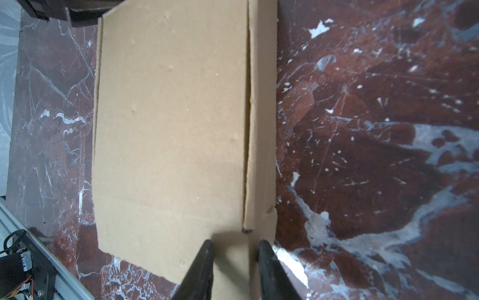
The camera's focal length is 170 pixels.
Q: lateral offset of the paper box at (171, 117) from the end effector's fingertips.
1.5 in to the left

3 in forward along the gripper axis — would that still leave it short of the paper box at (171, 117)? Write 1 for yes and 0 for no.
0

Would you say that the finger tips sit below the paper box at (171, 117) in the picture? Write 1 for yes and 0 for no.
1

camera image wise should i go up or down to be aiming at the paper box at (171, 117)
up

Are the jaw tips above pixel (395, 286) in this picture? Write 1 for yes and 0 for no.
1

